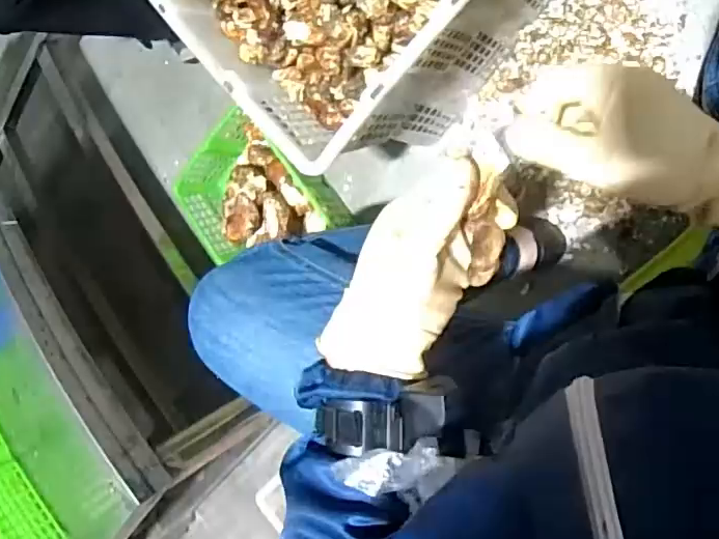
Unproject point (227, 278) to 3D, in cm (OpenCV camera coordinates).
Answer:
(-11.7, 0.7, 55.6)

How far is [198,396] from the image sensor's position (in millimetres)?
1237

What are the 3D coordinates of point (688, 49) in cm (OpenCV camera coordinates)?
(41.5, -30.1, 72.4)

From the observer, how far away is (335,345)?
1.304 feet

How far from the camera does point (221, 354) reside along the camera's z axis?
547 millimetres

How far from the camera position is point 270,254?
57.4 centimetres

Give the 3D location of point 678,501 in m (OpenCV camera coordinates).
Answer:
(0.092, 0.071, 0.165)

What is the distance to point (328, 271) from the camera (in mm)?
554

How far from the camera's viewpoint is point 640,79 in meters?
0.303

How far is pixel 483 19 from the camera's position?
678mm

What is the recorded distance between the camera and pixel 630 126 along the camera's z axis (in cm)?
29.9

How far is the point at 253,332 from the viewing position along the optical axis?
0.536 m
